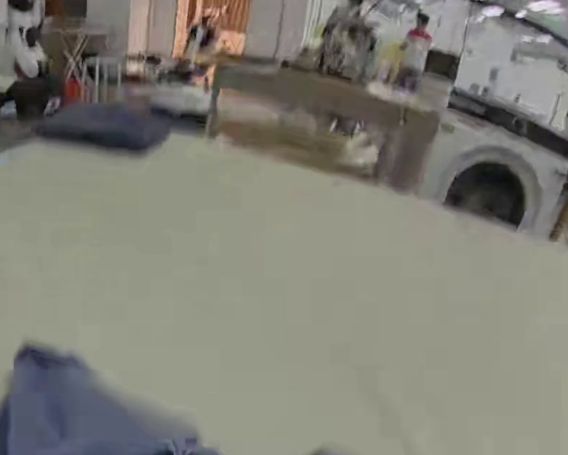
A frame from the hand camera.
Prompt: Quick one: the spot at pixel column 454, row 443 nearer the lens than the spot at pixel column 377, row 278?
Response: Yes.

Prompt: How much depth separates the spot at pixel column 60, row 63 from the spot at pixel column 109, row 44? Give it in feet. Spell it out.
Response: Five feet.

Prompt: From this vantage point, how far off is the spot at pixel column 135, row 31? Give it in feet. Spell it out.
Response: Seventeen feet.

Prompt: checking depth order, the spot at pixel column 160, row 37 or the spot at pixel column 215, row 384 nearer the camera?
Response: The spot at pixel column 215, row 384.

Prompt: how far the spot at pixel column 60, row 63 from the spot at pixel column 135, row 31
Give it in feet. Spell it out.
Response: Six feet.

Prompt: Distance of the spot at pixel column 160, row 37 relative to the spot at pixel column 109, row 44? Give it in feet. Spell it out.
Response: Three feet.

